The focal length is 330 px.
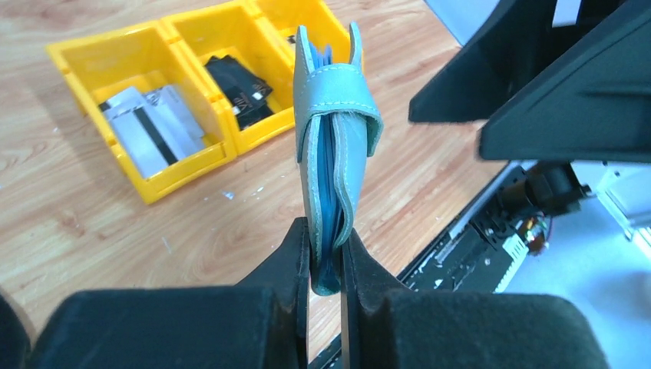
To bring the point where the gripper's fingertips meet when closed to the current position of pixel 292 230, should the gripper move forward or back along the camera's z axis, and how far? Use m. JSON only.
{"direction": "back", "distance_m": 0.020}

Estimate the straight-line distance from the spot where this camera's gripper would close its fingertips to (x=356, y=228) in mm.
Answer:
334

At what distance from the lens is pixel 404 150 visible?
56.6cm

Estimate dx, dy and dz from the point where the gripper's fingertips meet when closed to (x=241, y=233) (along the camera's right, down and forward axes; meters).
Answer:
(-0.112, 0.038, 0.266)

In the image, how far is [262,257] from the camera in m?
0.415

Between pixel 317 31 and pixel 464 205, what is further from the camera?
pixel 464 205

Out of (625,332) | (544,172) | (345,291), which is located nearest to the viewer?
(345,291)

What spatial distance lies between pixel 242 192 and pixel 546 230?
1.845 ft

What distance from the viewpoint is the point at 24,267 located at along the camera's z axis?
1.064 ft

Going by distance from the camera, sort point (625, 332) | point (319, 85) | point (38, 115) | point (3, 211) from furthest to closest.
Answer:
point (625, 332)
point (38, 115)
point (3, 211)
point (319, 85)

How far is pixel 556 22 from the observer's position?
0.168 m

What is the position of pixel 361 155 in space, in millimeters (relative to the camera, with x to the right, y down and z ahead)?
(11, -11, 118)

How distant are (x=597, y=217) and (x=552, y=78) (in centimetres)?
80.1

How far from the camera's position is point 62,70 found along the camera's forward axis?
0.325 meters

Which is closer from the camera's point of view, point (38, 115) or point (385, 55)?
point (38, 115)

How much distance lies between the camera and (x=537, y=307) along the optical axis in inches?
1.30

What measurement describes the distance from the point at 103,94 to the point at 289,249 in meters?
0.426

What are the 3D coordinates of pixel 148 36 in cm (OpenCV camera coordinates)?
(-21.6, -17.9, 38.8)

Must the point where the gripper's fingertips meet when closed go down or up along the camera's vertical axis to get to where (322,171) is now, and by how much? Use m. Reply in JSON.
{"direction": "up", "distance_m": 0.024}

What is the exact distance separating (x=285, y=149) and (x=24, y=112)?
30.4 cm

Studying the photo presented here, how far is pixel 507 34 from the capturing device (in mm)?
166

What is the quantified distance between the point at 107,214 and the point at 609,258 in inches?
35.06

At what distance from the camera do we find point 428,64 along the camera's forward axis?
2.212 feet

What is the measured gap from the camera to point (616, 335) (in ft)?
1.984

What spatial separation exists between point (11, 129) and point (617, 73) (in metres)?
0.513

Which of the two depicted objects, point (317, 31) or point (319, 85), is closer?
point (319, 85)

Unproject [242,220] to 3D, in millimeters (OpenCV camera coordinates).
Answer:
(-113, 41, 422)
